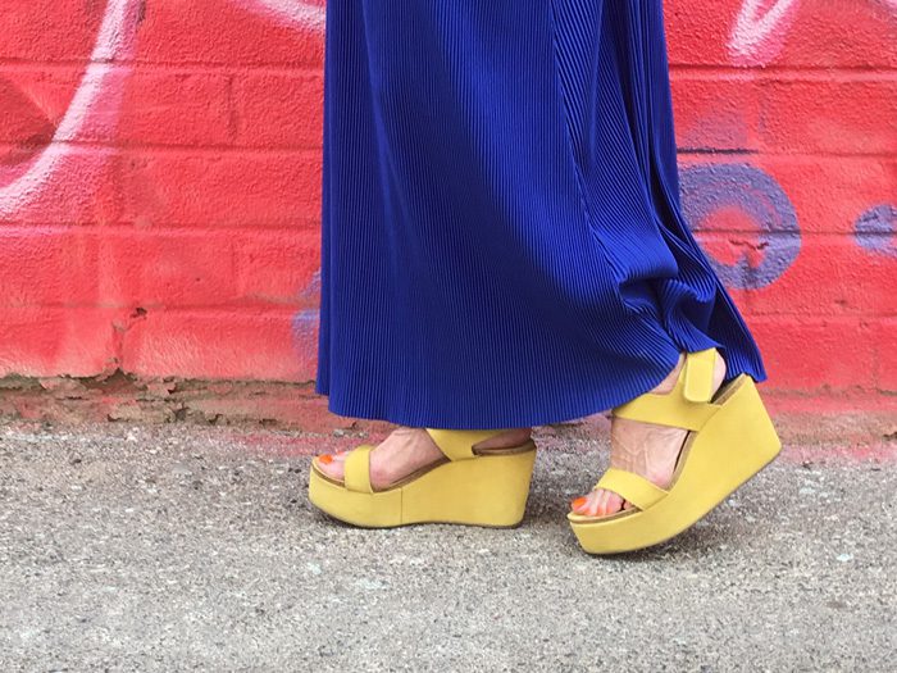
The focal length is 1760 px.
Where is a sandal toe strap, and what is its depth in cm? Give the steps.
Pixel: (631, 487)
Opposite edges: (601, 476), (661, 498)
Size in pixels = sqrt((661 - 601)^2 + (498 - 476)^2) = 64 px
True size ≈ 6.7 cm
Distance = focal length * true size / size in pixels = 1760 * 6.7 / 64 = 184.2 cm
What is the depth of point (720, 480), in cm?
185.9
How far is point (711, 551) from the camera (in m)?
1.882
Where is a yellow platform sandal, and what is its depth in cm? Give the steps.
Pixel: (435, 485)
Opposite edges: (309, 498), (532, 472)
Size in pixels = sqrt((532 - 309)^2 + (498 - 472)^2) = 225 px
True size ≈ 24.8 cm
Distance = focal length * true size / size in pixels = 1760 * 24.8 / 225 = 194.0 cm
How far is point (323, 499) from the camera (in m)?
1.958
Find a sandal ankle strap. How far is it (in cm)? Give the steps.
Pixel: (679, 398)
Opposite edges: (619, 417), (713, 376)
Size in pixels = sqrt((713 - 619)^2 + (417 - 376)^2) = 103 px
True size ≈ 10.8 cm
Distance = focal length * true size / size in pixels = 1760 * 10.8 / 103 = 184.5 cm
